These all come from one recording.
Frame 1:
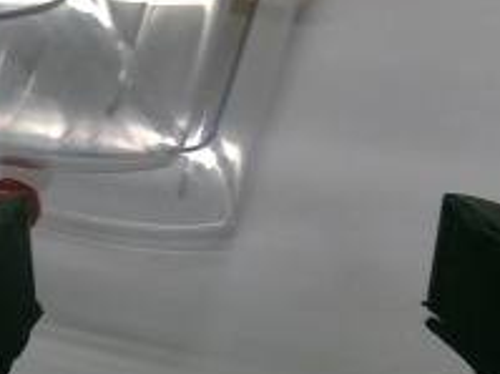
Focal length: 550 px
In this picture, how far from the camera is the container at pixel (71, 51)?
about 0.240 m

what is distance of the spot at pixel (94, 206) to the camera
about 0.189 m

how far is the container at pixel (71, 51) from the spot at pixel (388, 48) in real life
about 0.137 m

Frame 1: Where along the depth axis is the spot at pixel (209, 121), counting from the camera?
about 0.211 m

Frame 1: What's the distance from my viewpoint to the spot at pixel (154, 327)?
about 0.163 m

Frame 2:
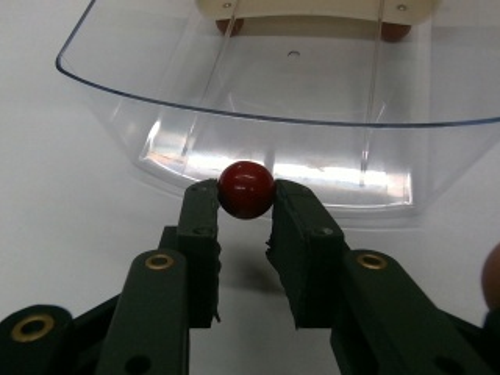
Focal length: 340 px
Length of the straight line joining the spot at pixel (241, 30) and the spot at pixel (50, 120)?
about 0.127 m

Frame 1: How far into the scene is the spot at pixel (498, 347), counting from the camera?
about 0.083 m

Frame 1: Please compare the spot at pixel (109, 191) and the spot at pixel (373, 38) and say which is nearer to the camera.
the spot at pixel (109, 191)

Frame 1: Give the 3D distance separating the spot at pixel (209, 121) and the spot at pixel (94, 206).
about 0.055 m

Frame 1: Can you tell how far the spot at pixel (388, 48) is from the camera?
about 0.230 m

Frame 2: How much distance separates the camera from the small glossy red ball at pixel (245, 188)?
about 0.095 m

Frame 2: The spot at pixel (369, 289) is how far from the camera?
about 0.063 m

